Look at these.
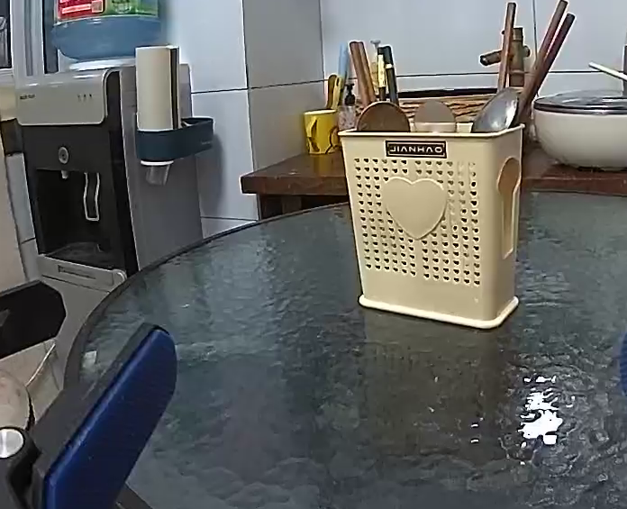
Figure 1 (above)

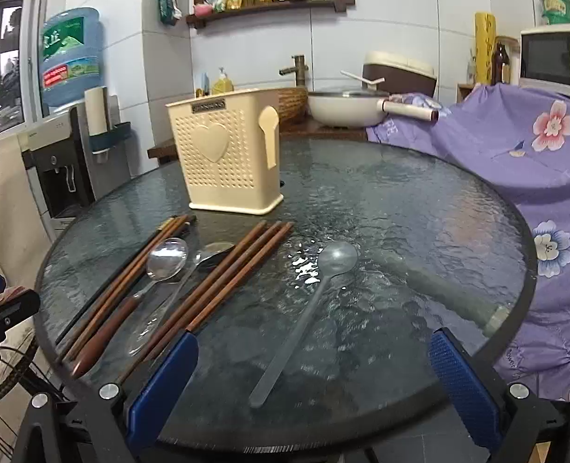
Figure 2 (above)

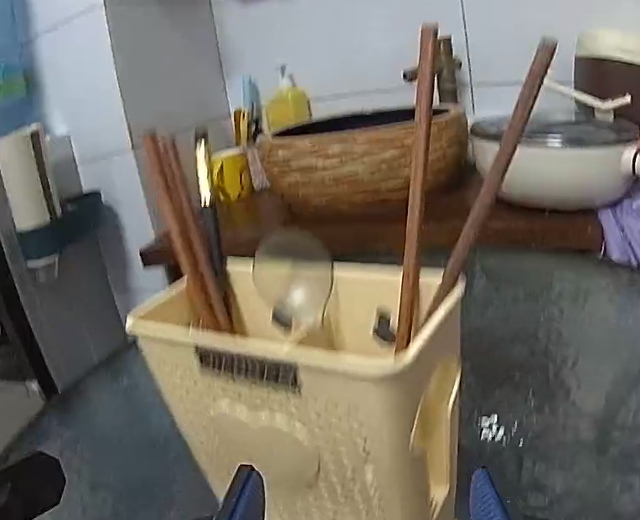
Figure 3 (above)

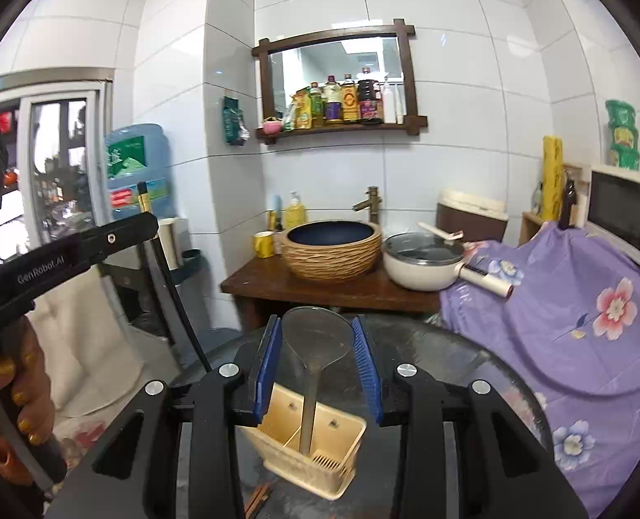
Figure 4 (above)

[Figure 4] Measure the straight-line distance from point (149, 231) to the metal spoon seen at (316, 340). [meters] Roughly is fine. 0.13 m or so.
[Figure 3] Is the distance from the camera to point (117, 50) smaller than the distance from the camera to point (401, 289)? no
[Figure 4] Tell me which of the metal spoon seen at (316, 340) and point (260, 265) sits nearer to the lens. The metal spoon seen at (316, 340) sits closer.
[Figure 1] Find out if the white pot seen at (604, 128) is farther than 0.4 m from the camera yes
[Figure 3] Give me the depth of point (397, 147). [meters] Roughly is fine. Maybe 0.79 m.
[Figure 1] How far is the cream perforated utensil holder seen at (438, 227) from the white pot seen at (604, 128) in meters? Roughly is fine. It comes to 0.63 m.
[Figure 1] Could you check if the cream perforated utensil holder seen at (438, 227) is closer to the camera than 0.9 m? yes
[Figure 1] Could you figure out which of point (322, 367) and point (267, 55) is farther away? Point (267, 55).
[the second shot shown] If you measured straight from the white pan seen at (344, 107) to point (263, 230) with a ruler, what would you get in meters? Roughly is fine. About 0.67 m.
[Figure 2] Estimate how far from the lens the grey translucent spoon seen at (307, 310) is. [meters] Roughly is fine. Roughly 0.22 m from the viewpoint.
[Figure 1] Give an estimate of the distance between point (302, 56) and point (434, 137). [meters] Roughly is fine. Around 1.09 m, point to point.
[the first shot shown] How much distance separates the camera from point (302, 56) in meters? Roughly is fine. 1.39 m.
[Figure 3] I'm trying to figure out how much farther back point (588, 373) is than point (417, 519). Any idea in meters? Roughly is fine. Point (588, 373) is farther by 0.18 m.
